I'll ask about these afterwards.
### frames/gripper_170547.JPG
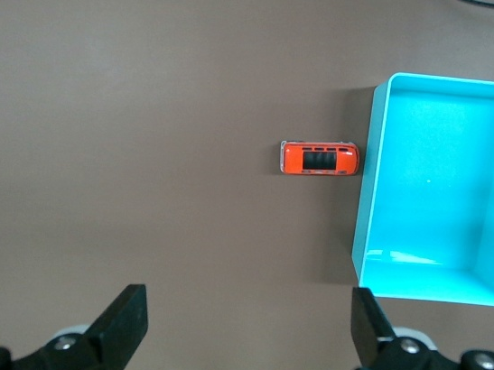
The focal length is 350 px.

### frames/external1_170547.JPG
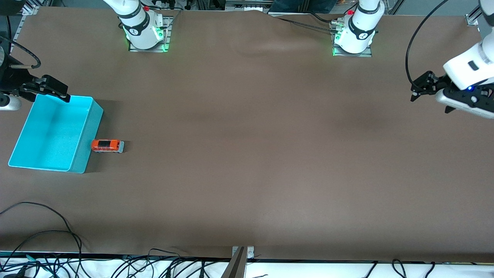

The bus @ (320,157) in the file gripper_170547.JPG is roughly 1.8 in across.
